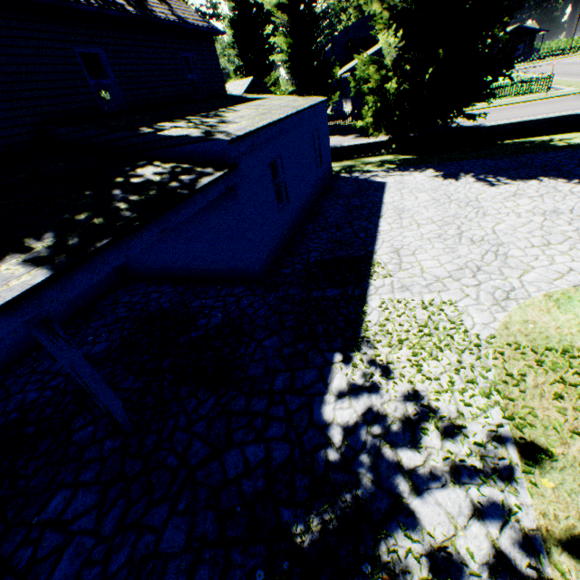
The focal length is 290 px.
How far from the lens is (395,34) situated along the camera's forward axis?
42.4 feet

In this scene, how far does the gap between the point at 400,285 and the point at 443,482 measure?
159 inches

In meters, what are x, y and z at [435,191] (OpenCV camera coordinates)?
(5.47, -3.70, 10.91)

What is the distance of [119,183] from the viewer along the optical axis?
522cm

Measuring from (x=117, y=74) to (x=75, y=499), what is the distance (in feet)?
36.8

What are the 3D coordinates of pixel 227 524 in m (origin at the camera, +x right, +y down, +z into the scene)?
(-0.74, 2.79, 3.46)

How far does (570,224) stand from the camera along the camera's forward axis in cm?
744

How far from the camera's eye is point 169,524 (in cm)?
357

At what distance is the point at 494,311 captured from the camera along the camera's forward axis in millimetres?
5465

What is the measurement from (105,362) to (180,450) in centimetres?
317

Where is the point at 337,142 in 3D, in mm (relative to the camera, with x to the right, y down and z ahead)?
(3809, -11791, 23219)

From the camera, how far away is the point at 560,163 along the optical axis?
11.0m

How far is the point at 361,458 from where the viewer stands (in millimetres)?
3793

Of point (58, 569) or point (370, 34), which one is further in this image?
point (370, 34)

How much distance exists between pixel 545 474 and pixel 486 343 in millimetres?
2049

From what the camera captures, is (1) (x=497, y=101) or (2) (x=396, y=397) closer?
(2) (x=396, y=397)

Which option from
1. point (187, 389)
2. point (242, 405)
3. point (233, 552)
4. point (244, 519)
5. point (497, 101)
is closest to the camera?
point (233, 552)

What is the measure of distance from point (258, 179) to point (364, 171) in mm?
9266

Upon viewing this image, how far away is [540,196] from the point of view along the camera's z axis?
9047 millimetres

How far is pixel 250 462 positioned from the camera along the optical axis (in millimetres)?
4000

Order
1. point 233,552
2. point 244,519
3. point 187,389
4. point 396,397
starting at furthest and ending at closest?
point 187,389 → point 396,397 → point 244,519 → point 233,552

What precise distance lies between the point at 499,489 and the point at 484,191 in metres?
9.93
